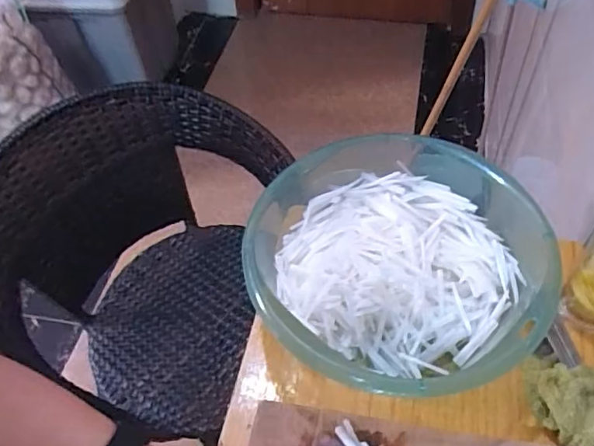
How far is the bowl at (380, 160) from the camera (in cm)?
57.1
